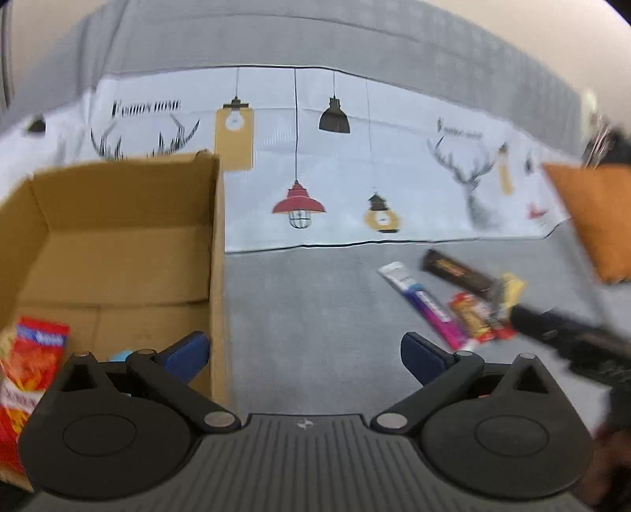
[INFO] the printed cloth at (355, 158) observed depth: 18.1 in
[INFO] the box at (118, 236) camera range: 12.5 in
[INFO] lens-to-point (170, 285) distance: 11.2 in
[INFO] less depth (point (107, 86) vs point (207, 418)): Point (207, 418)
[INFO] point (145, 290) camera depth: 10.8 in
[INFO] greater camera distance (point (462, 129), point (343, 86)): Point (462, 129)
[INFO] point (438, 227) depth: 18.7 in
